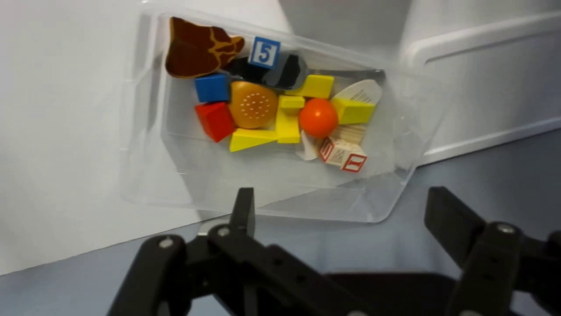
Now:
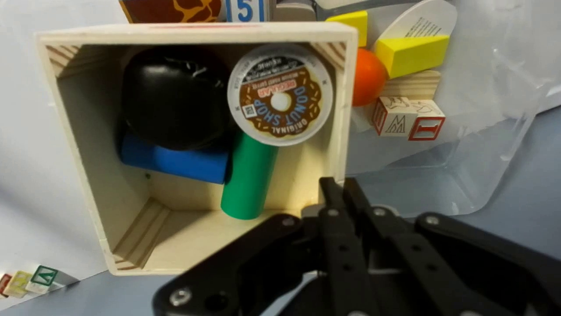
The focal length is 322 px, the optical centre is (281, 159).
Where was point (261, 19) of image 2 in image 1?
[273, 63]
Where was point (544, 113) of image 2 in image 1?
[421, 167]
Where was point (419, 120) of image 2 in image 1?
[352, 155]
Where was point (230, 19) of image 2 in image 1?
[252, 57]
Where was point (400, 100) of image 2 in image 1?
[340, 140]
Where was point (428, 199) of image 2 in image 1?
[351, 212]
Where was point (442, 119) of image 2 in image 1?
[365, 158]
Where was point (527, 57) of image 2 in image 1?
[413, 129]
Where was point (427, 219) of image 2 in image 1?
on the gripper
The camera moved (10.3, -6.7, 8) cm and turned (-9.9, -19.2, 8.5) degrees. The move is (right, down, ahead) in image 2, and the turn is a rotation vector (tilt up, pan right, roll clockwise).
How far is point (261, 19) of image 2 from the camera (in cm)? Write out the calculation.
In image 1: (273, 63)
Lens distortion: small
Without the rotation = (273, 63) rotated by (9.9, 19.2, -8.5) degrees = (367, -14)
Shift in x = 367 - 261 = 106 px
Pixels from centre = 367 - 281 = 86 px
Depth = (focal length * move right - pixels from centre * move ahead) / shift = (322 * 10.3 - 86 * 8) / 106 = (3316.6 - 688) / 106 = 2628.6 / 106 = 24.8 cm
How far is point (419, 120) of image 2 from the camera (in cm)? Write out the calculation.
In image 1: (352, 155)
Lens distortion: small
Without the rotation = (352, 155) rotated by (9.9, 19.2, -8.5) degrees = (476, 72)
Shift in x = 476 - 419 = 57 px
Pixels from centre = 476 - 281 = 195 px
Depth = (focal length * move right - pixels from centre * move ahead) / shift = (322 * 10.3 - 195 * 8) / 57 = (3316.6 - 1560) / 57 = 1756.6 / 57 = 30.8 cm
